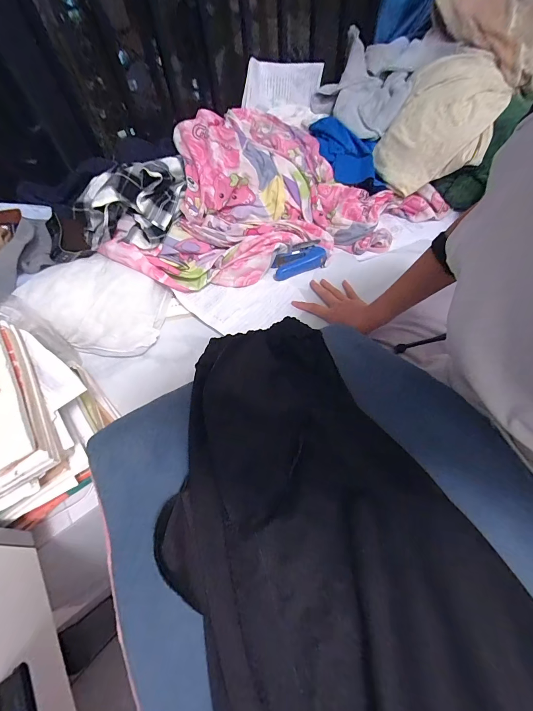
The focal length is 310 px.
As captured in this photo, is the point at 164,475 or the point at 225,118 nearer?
the point at 164,475

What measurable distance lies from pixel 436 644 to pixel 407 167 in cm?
85.7

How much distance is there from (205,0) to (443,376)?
3.043 ft

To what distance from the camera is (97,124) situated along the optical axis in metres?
0.641

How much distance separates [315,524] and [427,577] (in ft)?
0.294

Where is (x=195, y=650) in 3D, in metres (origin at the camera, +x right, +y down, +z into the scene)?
(-0.056, 0.232, 0.246)

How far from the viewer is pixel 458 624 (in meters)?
0.227

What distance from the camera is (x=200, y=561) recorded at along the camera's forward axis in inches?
10.63

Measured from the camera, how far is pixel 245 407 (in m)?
0.330

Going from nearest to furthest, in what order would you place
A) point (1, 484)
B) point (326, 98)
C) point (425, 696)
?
point (425, 696), point (1, 484), point (326, 98)

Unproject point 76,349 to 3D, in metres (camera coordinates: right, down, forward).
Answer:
(-0.365, -0.012, 0.599)

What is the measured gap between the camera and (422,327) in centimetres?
61.6

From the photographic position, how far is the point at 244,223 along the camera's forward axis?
70.4cm

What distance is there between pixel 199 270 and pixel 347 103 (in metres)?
0.610

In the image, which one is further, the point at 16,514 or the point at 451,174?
the point at 451,174

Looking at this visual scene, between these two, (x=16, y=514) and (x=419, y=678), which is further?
(x=16, y=514)

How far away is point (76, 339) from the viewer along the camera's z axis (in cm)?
60.1

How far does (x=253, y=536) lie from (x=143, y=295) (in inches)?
19.00

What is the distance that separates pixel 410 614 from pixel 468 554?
0.064 meters

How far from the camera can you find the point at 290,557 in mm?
262

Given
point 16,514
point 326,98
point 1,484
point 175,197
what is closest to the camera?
point 1,484

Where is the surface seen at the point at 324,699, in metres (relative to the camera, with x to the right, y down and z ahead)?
(0.040, 0.237, 0.215)

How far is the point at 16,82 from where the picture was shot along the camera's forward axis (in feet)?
1.851
